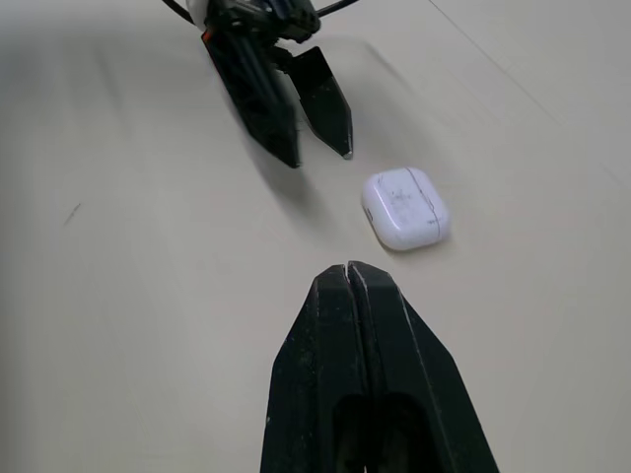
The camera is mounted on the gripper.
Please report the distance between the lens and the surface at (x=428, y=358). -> 2.5 inches.
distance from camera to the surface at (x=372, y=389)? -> 2.4 inches.
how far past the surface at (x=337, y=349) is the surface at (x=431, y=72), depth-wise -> 10.3 inches.
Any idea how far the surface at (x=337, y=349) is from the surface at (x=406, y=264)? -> 6.5 inches.
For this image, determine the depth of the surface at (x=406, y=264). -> 8.8 inches.
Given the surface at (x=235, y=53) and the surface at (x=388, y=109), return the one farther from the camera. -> The surface at (x=388, y=109).
